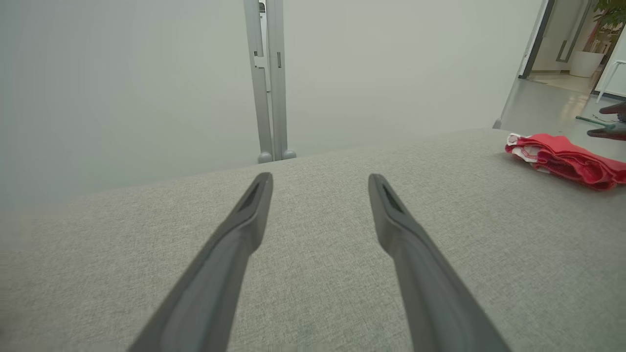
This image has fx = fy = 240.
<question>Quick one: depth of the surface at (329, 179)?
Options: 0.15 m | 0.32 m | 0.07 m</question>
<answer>0.32 m</answer>
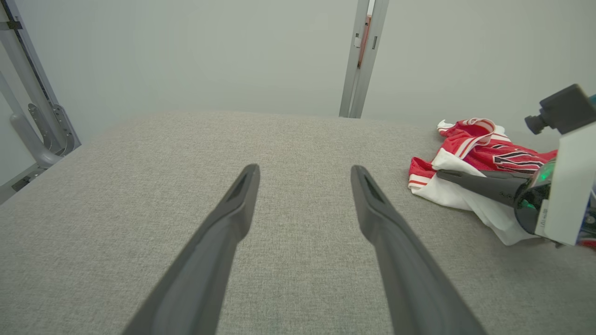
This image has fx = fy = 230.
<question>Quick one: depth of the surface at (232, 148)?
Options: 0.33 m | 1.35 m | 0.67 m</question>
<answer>0.33 m</answer>
